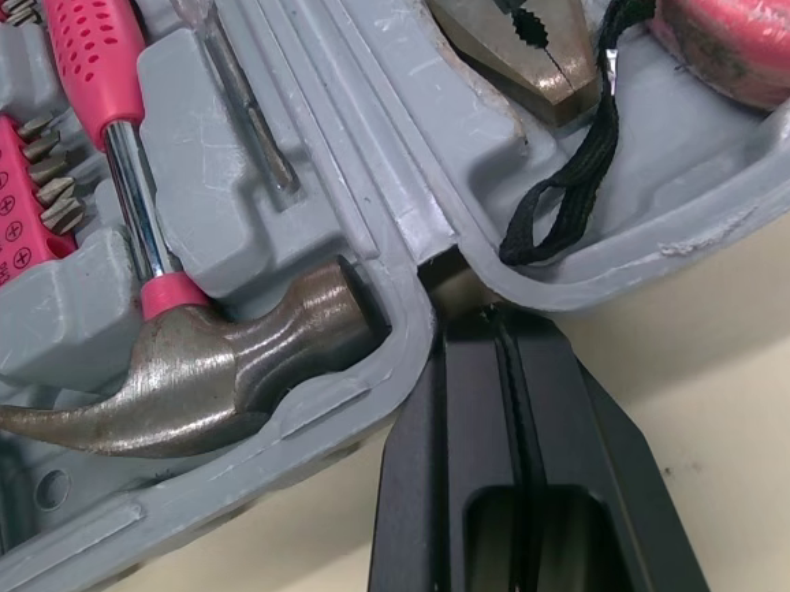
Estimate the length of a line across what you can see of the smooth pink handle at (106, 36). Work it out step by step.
True size ≈ 2.2 cm
Opposite edges: (53, 49), (139, 29)
Size in the image = √((139 − 53)² + (49 − 29)²) = 88 px
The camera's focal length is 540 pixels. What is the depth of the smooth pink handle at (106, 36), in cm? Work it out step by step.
Distance = focal length × true size / size in the image = 540 × 2.2 / 88 = 13.5 cm
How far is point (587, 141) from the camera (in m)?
0.099
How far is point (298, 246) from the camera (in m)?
0.103
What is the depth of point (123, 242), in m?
0.110
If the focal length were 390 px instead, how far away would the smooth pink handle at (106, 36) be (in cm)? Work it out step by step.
Distance = focal length × true size / size in the image = 390 × 2.2 / 88 = 9.8 cm
